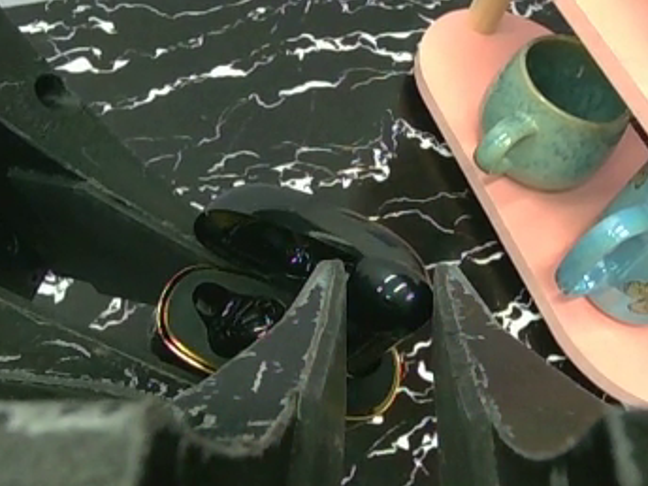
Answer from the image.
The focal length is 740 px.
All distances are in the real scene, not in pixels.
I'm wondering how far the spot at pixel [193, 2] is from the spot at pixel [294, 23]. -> 8.7 centimetres.
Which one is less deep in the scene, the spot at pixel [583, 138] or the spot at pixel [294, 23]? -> The spot at pixel [583, 138].
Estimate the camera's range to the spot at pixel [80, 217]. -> 16.4 centimetres.
